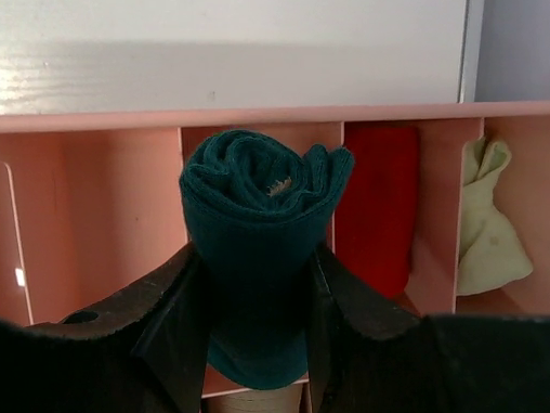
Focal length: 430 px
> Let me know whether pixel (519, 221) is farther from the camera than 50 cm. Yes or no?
No.
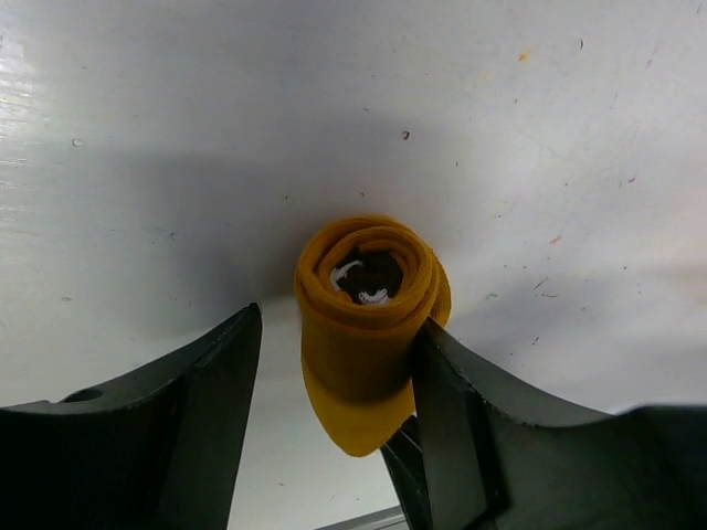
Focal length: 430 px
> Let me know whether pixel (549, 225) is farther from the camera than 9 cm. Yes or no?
Yes.
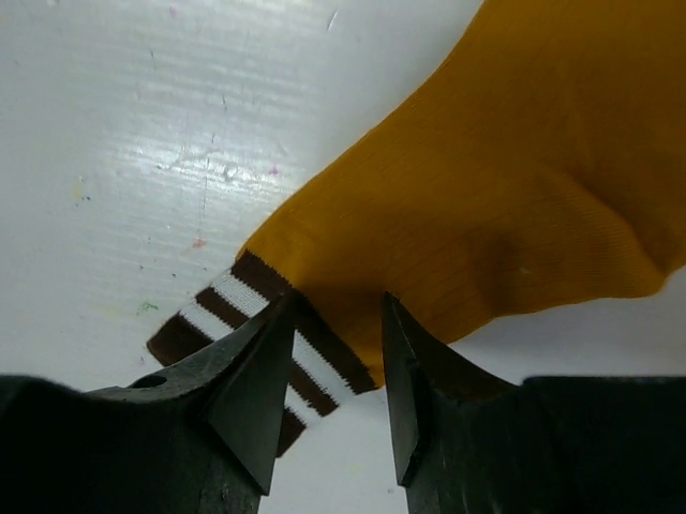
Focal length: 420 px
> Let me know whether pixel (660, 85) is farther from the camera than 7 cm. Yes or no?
Yes.
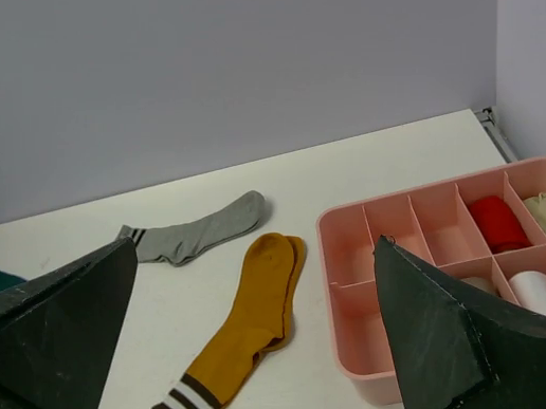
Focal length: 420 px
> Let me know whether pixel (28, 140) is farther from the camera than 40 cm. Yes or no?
Yes.
